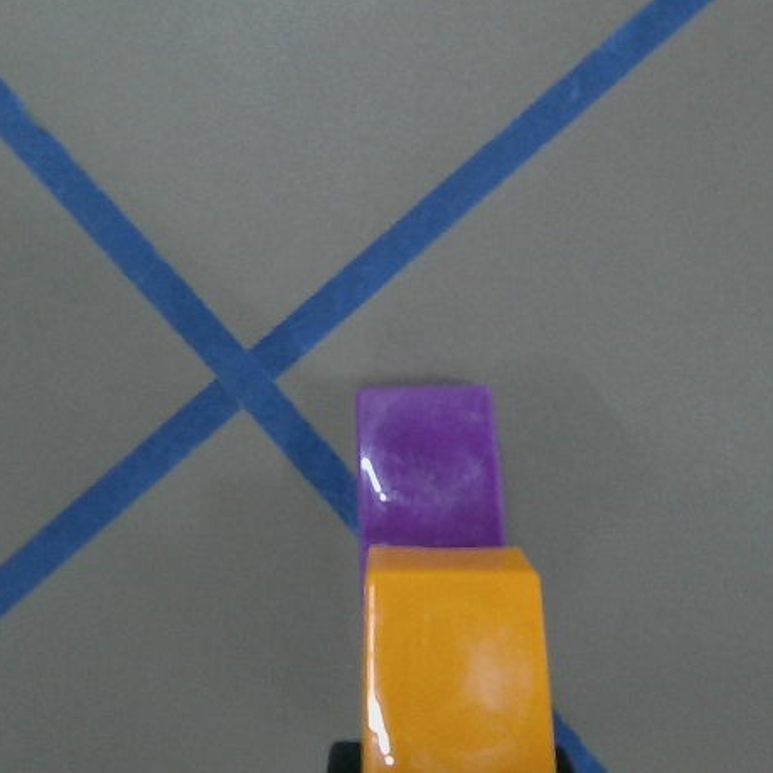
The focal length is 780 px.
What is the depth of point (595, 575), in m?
0.195
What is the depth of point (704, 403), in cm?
19.5
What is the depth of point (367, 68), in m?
0.193
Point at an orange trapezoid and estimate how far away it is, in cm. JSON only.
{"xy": [455, 655], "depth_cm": 13.5}
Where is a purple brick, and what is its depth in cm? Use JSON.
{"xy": [426, 463], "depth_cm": 17.2}
